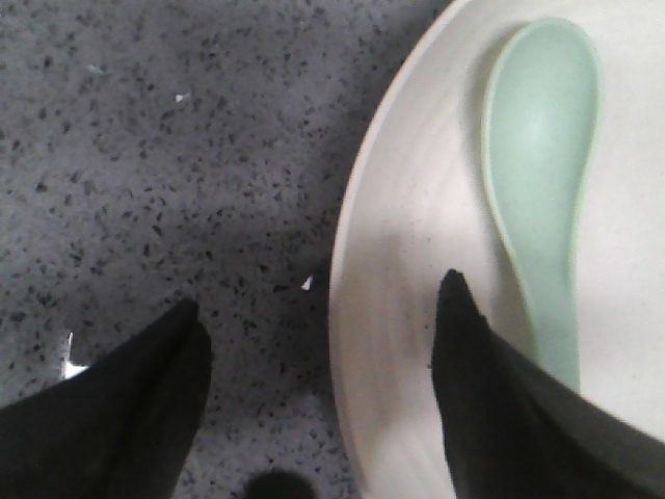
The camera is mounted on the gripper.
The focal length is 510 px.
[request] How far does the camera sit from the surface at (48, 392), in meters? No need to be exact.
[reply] 0.08
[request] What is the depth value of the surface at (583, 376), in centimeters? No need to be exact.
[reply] 17
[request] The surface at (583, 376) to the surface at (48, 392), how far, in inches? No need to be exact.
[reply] 6
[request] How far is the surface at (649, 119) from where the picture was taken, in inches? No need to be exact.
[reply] 7
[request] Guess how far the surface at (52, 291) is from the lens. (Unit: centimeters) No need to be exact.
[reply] 14
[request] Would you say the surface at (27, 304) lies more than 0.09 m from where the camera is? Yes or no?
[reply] yes
